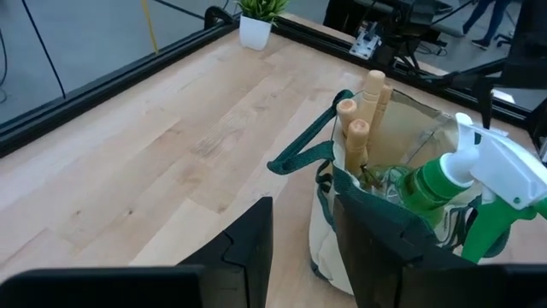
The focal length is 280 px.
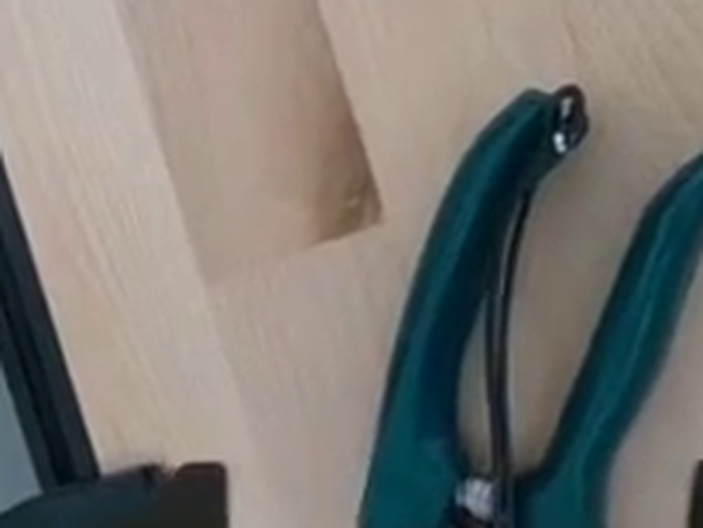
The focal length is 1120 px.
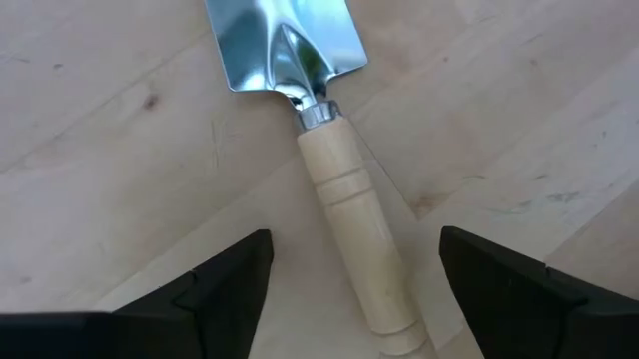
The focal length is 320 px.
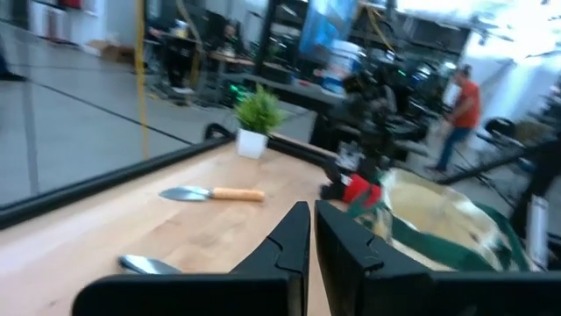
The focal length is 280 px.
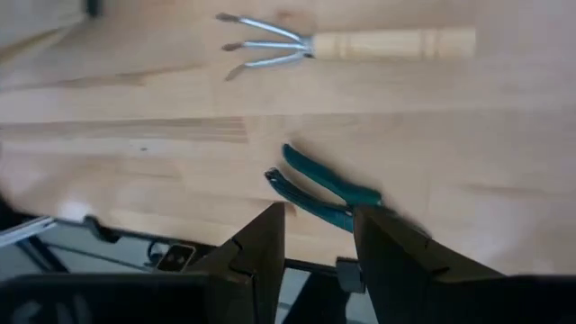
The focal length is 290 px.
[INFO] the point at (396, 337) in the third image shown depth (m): 0.100
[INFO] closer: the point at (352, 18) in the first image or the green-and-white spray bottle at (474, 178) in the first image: green-and-white spray bottle at (474, 178) in the first image
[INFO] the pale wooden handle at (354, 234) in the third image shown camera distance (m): 0.095
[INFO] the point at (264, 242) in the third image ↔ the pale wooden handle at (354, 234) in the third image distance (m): 0.027
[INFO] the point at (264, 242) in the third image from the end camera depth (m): 0.097
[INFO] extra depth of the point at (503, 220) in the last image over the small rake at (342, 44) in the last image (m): 0.039
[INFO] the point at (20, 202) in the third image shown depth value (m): 0.090
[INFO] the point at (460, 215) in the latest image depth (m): 0.234
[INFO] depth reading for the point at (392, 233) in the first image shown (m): 0.073
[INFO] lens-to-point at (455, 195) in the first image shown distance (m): 0.201
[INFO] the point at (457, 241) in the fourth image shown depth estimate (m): 0.314
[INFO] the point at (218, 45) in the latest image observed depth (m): 0.222
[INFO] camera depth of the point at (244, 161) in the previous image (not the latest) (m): 0.669
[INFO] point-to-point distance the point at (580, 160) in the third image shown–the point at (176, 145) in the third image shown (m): 0.140
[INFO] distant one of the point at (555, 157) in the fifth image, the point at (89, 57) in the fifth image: point at (89, 57) in the fifth image
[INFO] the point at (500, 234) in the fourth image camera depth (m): 0.267
